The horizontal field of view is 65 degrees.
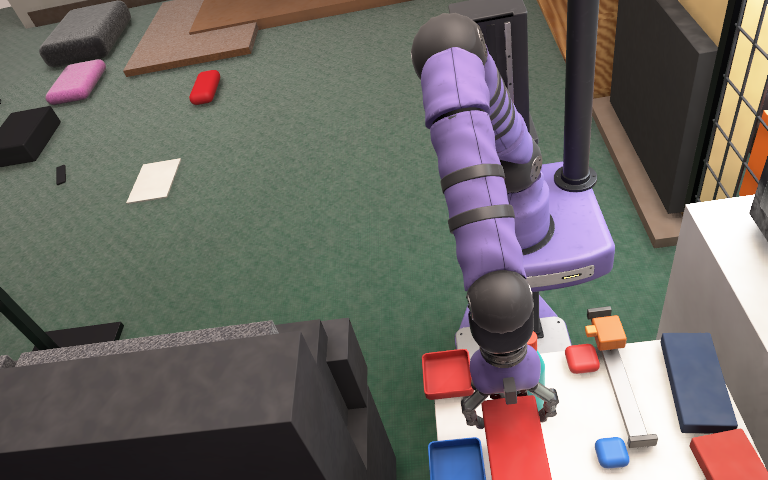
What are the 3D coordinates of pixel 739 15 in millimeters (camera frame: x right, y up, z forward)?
(911, 575, 1542)

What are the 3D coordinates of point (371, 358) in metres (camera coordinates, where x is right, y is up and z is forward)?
(-0.045, -0.422, 2.143)

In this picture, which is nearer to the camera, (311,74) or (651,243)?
(651,243)

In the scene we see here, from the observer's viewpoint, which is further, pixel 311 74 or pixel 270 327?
pixel 311 74

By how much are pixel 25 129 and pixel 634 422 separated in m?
3.785

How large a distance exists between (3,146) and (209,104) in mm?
1200

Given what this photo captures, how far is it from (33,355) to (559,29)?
307.6 cm

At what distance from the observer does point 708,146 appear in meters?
1.834

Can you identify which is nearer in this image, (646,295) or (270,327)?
(270,327)

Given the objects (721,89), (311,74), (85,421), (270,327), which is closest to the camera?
(85,421)

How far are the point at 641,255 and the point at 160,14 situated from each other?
161.11 inches

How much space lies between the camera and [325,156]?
3061 millimetres

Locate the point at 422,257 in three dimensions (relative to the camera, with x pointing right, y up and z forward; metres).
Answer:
(0.156, -0.071, 2.442)

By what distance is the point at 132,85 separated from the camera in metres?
4.054

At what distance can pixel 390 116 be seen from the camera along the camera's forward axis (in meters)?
3.207

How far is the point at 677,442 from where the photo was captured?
97.4 cm

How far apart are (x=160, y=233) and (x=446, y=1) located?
8.105 feet

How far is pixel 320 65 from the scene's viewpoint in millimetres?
3754

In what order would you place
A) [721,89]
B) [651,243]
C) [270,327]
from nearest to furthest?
[270,327] < [721,89] < [651,243]

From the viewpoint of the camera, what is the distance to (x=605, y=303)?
6.959ft

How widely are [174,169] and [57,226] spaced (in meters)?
0.644

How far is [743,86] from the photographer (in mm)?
1575

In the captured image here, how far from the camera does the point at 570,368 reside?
1083 mm
